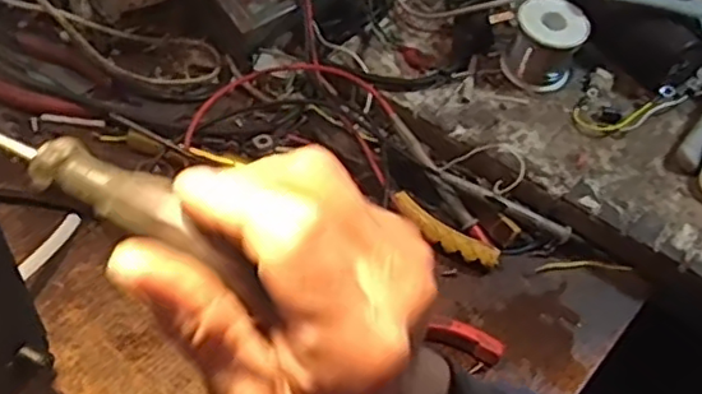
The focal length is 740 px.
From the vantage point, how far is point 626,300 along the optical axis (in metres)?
0.49

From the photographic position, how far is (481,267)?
19.30 inches

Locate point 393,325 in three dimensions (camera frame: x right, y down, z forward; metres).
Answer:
(0.013, 0.038, 0.217)

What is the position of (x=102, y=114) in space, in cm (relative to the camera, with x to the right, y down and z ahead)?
(-17.8, -5.9, 53.2)

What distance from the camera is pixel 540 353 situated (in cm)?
45.4

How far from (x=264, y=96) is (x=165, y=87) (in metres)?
0.07

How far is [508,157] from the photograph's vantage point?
0.52m

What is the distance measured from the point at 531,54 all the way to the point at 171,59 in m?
0.28

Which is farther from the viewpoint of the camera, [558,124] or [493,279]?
[558,124]

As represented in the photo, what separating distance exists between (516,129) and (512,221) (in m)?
0.08

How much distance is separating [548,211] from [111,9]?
379 millimetres

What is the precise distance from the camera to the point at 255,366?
9.01 inches

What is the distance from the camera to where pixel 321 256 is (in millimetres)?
205

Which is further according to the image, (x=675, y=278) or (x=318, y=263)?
(x=675, y=278)

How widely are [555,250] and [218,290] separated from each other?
1.103 ft

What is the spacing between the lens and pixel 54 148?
0.24m

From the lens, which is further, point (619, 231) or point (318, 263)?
point (619, 231)

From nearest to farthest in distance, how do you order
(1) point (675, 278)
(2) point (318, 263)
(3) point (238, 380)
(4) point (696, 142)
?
(2) point (318, 263) < (3) point (238, 380) < (1) point (675, 278) < (4) point (696, 142)

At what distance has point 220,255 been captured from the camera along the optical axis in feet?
0.74

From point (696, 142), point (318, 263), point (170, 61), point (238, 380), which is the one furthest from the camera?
point (170, 61)

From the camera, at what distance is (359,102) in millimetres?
562

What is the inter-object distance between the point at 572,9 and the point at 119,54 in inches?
13.84

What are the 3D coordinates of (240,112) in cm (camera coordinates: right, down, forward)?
(-8.3, -6.3, 55.5)
